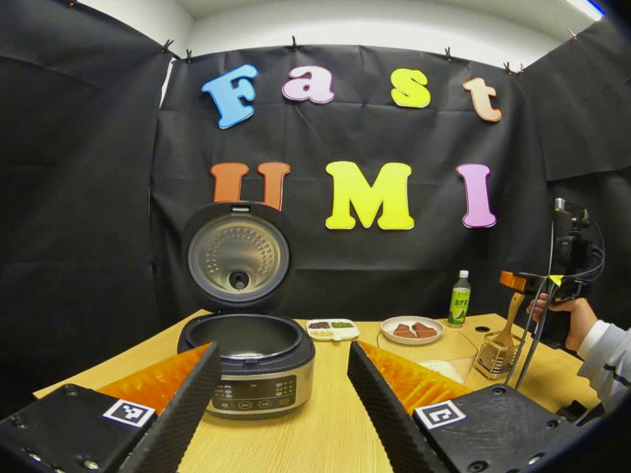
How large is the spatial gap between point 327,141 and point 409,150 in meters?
0.316

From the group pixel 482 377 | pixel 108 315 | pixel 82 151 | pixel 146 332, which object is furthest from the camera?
pixel 146 332

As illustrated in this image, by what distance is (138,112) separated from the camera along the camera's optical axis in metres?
0.861

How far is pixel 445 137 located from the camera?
0.947m

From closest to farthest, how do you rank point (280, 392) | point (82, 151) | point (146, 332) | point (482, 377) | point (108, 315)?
point (280, 392), point (482, 377), point (82, 151), point (108, 315), point (146, 332)

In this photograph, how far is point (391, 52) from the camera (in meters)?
0.978

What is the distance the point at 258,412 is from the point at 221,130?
3.580 ft

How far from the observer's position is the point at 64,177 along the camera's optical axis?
0.599m

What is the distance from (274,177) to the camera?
995mm

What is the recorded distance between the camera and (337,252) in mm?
966

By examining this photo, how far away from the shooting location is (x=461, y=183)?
938mm

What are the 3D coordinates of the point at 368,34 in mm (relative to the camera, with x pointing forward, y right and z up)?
(1033, 305, 1170)

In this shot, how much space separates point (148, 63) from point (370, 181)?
118.1 centimetres

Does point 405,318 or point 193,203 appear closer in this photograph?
point 405,318

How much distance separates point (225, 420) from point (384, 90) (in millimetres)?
1291

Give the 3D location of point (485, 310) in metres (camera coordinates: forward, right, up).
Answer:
(0.896, 0.673, -0.333)

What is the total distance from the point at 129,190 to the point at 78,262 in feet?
1.234

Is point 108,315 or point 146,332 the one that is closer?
point 108,315

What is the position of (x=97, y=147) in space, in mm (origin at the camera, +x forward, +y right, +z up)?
(712, -780, 361)

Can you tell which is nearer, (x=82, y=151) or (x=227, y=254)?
(x=227, y=254)

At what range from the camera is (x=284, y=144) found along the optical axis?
100.1 centimetres

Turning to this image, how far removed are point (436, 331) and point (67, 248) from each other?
47.32 inches

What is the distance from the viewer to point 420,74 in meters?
0.961
